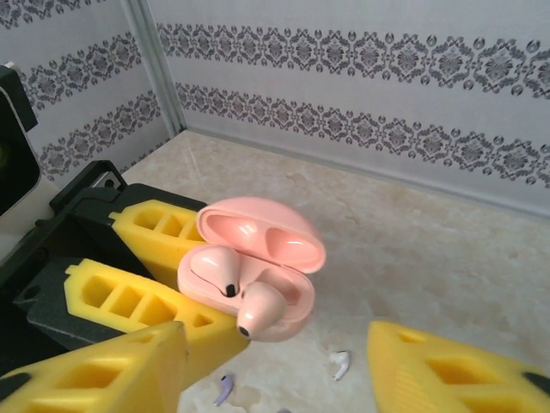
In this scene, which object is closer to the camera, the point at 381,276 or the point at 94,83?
the point at 381,276

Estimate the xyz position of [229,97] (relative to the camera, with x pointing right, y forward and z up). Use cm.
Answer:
(-10.2, 75.9, 25.3)

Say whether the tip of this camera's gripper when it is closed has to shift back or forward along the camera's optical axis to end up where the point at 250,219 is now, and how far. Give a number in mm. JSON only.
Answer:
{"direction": "forward", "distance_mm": 17}

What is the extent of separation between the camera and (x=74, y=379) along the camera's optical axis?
0.069 metres

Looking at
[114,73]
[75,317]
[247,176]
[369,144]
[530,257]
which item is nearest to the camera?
[75,317]

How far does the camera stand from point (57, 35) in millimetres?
626

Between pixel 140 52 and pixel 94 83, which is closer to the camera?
pixel 94 83

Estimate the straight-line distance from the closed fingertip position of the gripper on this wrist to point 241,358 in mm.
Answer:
346

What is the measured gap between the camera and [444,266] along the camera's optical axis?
1.529 feet

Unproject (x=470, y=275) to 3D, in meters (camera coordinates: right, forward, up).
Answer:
(0.262, 0.449, -0.088)

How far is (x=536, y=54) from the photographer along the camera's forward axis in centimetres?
41.7

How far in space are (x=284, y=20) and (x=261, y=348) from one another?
0.521 meters

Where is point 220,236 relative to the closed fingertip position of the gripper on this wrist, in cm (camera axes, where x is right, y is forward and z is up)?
(-2.0, 2.4, 2.6)

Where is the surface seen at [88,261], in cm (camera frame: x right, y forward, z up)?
(-6.6, 11.9, -1.8)

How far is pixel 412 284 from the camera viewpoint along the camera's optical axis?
451 mm

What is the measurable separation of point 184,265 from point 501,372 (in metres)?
0.089

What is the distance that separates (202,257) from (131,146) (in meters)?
0.809

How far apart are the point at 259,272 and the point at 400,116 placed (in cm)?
53.0

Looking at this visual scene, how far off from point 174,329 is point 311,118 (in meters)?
0.629

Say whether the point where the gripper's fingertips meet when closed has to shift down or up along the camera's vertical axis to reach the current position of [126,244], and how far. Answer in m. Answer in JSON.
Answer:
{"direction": "up", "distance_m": 0.021}

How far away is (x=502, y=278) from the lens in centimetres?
44.0

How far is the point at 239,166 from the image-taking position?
708 millimetres

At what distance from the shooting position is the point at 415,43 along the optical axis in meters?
0.485

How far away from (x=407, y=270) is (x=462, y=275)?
70mm

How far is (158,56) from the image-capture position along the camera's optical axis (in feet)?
2.589

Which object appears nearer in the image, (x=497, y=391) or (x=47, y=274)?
(x=497, y=391)

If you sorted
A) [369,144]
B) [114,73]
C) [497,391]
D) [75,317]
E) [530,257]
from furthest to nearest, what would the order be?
[114,73], [369,144], [530,257], [75,317], [497,391]
